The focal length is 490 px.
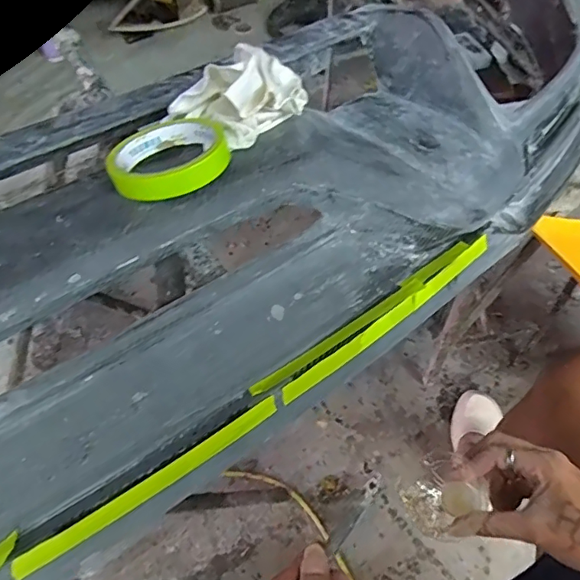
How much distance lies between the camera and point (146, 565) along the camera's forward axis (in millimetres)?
965

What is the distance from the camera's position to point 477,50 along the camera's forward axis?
89.6 cm

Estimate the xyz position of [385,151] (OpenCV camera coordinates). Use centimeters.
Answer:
(9.0, -13.2, 46.9)

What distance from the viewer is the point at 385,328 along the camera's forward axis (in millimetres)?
433

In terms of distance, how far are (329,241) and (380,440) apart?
0.783m

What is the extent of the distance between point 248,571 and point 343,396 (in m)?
0.409

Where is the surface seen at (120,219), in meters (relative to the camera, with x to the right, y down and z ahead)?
(-0.123, -0.051, 0.359)

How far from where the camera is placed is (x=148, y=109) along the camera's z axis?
436 millimetres

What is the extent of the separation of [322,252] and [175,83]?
214 millimetres

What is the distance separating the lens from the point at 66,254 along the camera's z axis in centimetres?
33.0

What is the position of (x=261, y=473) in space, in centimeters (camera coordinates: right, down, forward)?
(-6.1, 39.0, 105.1)

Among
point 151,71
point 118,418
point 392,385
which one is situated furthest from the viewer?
point 151,71

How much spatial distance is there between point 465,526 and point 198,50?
199.8cm

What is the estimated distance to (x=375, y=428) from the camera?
111.1cm

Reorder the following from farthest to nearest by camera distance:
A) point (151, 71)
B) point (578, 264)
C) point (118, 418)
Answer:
point (151, 71) → point (578, 264) → point (118, 418)

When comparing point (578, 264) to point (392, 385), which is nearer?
point (578, 264)

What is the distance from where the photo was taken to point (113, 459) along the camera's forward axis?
357mm

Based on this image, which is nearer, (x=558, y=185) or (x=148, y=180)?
(x=148, y=180)

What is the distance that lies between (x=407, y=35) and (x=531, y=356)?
91.0cm

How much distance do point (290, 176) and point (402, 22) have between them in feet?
0.948

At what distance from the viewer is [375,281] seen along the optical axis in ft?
1.497

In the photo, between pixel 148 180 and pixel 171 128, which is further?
pixel 171 128

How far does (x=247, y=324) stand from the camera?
1.297ft
